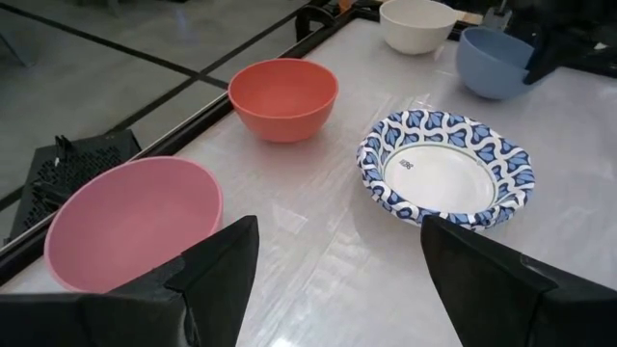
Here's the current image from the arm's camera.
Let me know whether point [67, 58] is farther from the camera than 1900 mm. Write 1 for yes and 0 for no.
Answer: 1
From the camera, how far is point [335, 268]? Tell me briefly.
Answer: Point [335, 268] appears at a camera distance of 324 mm.
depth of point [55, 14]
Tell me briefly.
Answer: Point [55, 14] lies at roughly 3078 mm from the camera.
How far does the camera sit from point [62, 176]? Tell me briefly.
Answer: Seen from the camera, point [62, 176] lies at a depth of 845 mm.
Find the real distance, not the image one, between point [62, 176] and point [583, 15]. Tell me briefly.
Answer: The vector from point [62, 176] to point [583, 15] has a length of 1128 mm.
